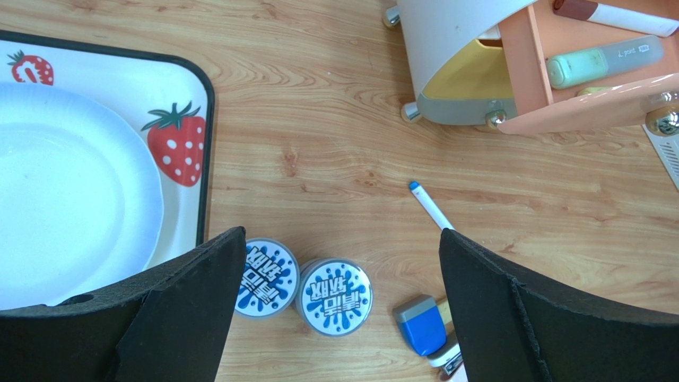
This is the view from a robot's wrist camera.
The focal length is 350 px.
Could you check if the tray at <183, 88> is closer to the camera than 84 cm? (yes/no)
Yes.
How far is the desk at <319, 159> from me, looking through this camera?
37.7 cm.
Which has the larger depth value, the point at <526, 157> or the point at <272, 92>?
The point at <526, 157>.
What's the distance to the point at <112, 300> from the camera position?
7.2 cm.
